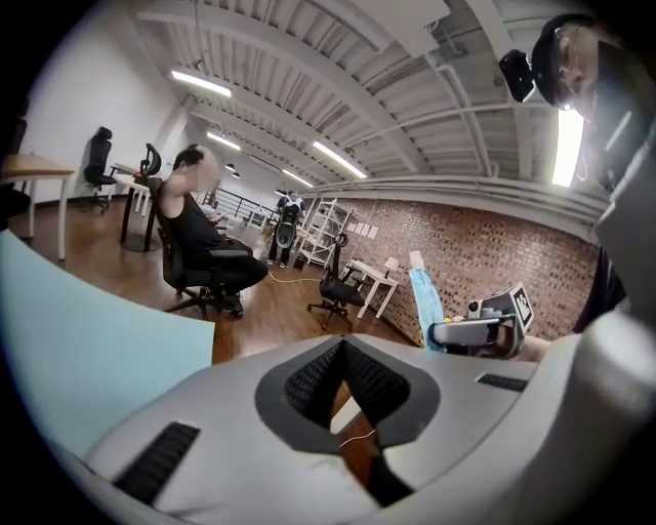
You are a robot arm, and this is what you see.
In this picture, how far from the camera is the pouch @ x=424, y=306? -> 0.18 m
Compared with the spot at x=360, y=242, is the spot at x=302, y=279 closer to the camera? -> yes
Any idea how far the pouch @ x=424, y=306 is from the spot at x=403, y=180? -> 3.12 m
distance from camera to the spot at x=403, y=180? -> 2.68 m
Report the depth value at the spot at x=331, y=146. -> 3.00 m
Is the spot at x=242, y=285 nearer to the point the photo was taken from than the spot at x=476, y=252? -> yes
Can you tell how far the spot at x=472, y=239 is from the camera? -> 1.83 m
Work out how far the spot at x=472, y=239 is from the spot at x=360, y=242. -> 2.31 m
